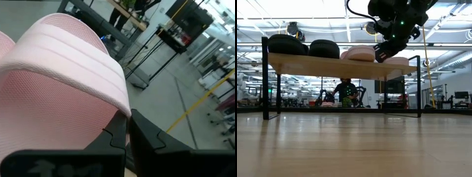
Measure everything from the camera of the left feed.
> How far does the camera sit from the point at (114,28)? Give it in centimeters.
Approximately 231.8 cm.
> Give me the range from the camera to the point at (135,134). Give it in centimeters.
8.2 cm or so.
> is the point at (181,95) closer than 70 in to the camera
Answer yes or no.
no
